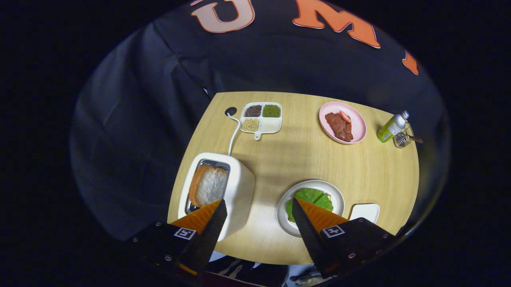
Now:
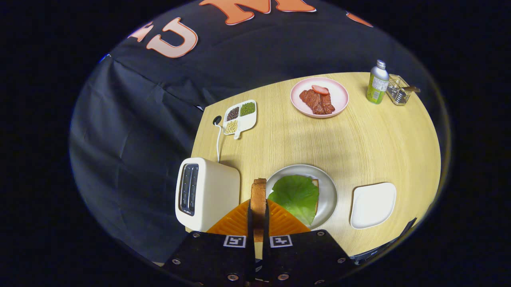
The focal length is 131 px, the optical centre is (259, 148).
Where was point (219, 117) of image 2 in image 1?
[234, 109]
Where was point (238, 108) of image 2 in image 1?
[260, 107]
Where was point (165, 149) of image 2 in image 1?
[154, 126]
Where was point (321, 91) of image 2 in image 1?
[346, 119]
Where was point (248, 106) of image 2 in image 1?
[273, 108]
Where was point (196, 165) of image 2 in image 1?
[226, 163]
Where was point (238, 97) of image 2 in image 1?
[259, 95]
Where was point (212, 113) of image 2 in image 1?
[225, 102]
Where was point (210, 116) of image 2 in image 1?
[222, 104]
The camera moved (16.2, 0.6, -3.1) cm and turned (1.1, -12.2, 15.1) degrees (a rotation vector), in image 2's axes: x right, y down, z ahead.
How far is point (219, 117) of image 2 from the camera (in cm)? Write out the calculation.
Same point in image 1: (234, 109)
Lens distortion: too large to triangulate
Estimated depth ≈ 62.2 cm
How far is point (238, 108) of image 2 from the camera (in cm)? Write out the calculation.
Same point in image 1: (260, 107)
Lens distortion: too large to triangulate
Estimated depth ≈ 56.4 cm
